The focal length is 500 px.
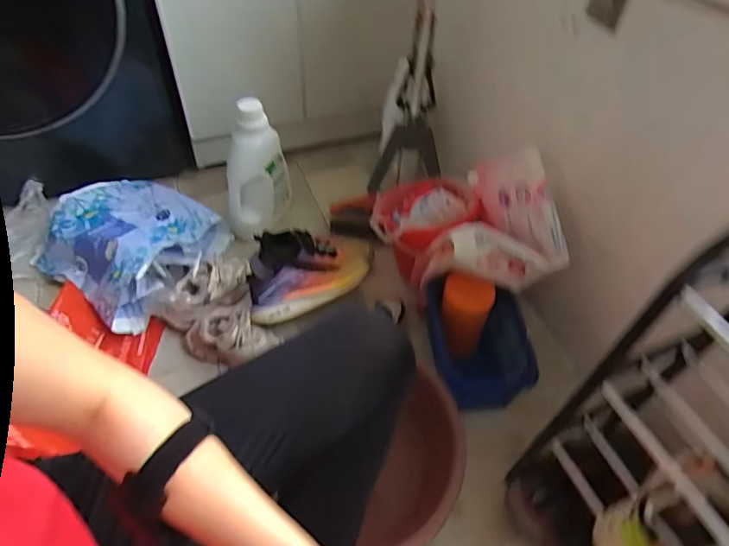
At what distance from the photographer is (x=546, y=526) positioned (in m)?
0.688

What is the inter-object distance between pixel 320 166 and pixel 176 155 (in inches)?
15.64

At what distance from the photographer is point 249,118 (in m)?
0.956

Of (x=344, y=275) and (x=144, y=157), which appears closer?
(x=344, y=275)

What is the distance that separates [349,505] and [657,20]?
27.22 inches

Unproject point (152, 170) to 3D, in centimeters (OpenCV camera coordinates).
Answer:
(-52.7, -25.4, 123.9)

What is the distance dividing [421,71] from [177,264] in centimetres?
61.7

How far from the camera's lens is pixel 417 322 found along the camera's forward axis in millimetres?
984

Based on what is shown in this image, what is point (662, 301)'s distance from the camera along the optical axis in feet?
1.397

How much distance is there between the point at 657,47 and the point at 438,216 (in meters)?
0.430

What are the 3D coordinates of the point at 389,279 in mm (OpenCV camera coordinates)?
(53, 13, 1032)

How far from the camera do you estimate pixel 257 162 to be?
1026 millimetres

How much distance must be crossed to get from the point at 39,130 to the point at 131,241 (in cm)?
45.0

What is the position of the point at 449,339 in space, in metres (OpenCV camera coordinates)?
(0.147, 0.115, 0.861)

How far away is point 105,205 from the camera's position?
41.04 inches

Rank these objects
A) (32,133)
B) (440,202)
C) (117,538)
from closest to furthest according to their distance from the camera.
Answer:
(117,538) < (440,202) < (32,133)

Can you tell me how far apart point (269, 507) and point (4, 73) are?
155.4 centimetres

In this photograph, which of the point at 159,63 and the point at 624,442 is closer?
the point at 624,442

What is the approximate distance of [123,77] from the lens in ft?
3.455

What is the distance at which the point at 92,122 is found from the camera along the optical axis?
115.3cm

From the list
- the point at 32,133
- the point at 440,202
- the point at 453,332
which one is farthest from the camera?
the point at 32,133

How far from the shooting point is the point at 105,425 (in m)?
0.339

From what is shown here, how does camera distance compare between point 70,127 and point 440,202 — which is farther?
point 70,127
